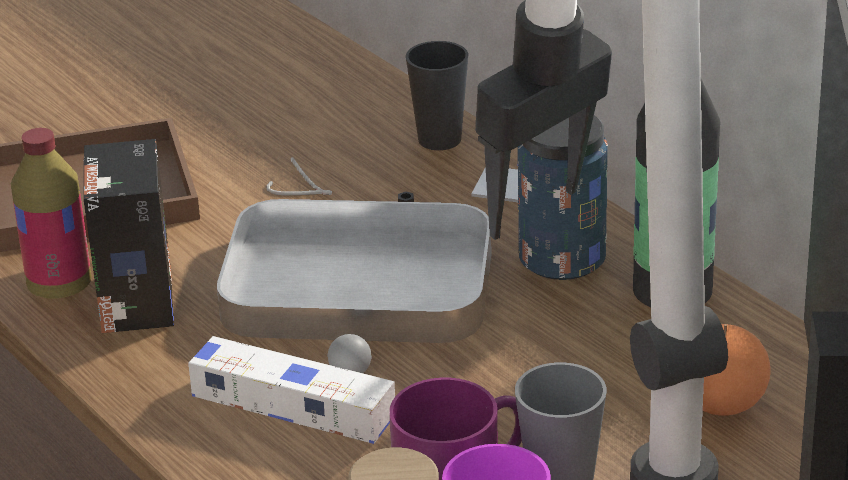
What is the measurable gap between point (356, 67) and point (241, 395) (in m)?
0.64

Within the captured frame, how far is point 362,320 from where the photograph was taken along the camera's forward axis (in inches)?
80.55

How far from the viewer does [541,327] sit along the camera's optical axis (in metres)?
2.07

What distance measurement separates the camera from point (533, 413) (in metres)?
1.78

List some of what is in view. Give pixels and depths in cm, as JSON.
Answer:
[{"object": "bottle", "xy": [49, 219], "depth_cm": 208.6}, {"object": "jar", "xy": [557, 215], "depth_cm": 208.7}]

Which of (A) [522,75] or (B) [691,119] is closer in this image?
(B) [691,119]

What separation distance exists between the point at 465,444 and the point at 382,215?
473 millimetres

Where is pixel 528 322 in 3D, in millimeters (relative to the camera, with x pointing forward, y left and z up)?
(2075, -98, -78)

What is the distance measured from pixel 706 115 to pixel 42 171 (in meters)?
0.62

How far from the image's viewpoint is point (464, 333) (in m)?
2.05

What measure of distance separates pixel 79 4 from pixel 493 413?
42.31 inches

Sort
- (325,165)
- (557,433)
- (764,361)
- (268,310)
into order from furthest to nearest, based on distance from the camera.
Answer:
(325,165) > (268,310) > (764,361) > (557,433)

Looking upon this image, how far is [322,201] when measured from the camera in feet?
7.22

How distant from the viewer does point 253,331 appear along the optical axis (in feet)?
6.78

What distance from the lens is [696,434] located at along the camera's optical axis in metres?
1.80

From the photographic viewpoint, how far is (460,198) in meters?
2.26

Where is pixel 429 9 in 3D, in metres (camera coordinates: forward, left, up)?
(2.655, -0.007, 0.278)

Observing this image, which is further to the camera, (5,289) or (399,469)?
(5,289)
